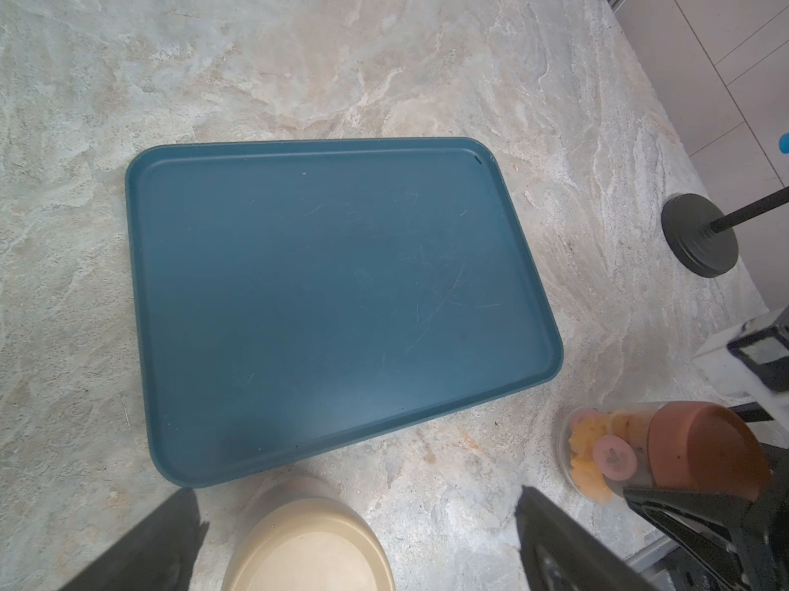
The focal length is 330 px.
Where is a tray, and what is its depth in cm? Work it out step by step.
Location: (335, 285)
Edge pixels: (136, 321), (541, 282)
Size in pixels = sqrt((541 - 136)^2 + (321 - 282)^2) = 407 px
True size ≈ 37.9 cm
Depth = focal length * true size / size in pixels = 330 * 37.9 / 407 = 30.7 cm
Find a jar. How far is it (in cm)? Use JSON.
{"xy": [618, 414], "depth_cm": 28.5}
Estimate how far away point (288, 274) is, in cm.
28.7
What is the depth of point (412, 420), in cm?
28.3
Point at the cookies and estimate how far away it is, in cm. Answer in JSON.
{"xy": [613, 457], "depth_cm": 27.5}
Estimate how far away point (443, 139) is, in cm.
37.1
